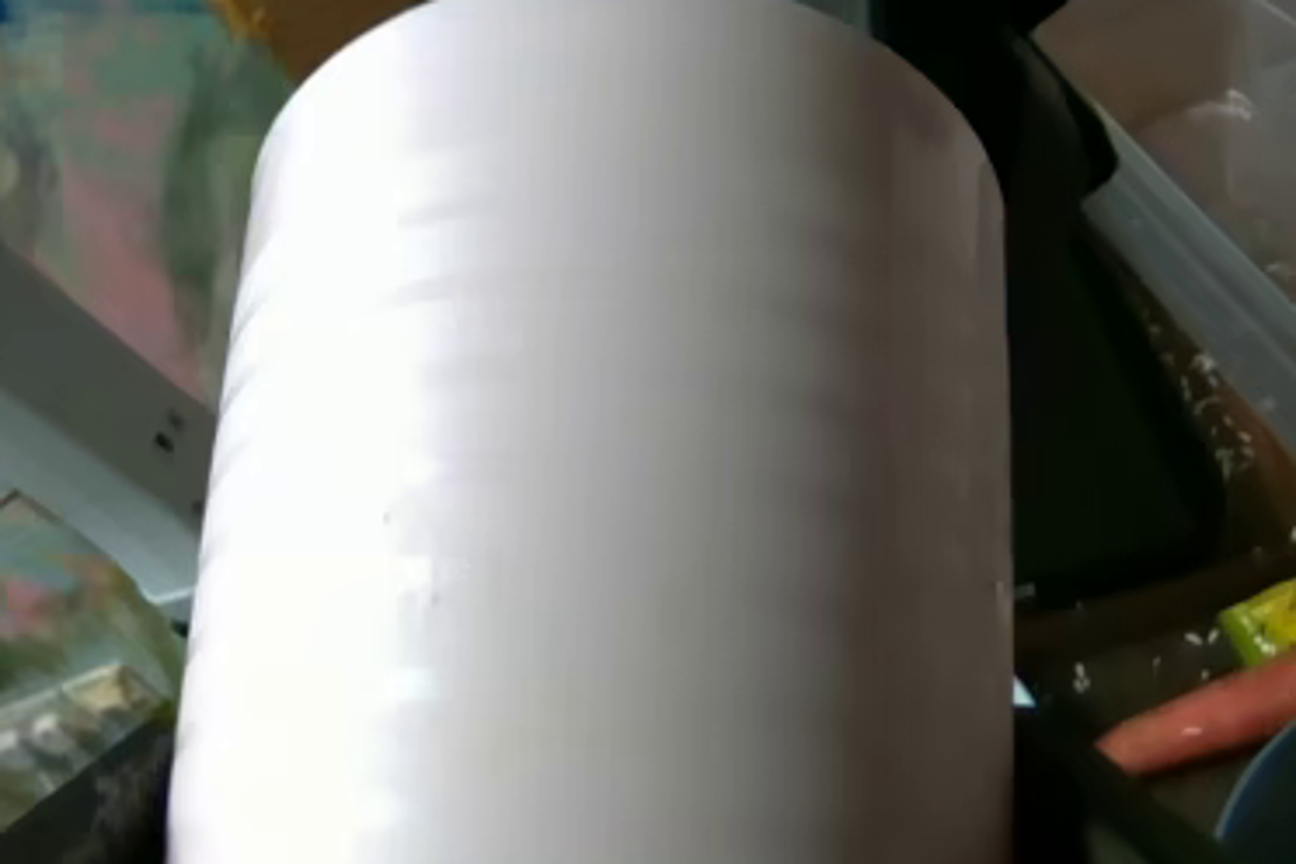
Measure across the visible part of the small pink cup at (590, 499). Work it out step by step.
Real span: about 6.2 cm
Edge pixels: (210, 499), (1008, 499)
Span in the image = 1008 - 210 = 798 px
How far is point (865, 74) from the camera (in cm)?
8.7
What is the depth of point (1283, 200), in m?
0.585
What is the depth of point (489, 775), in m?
0.067
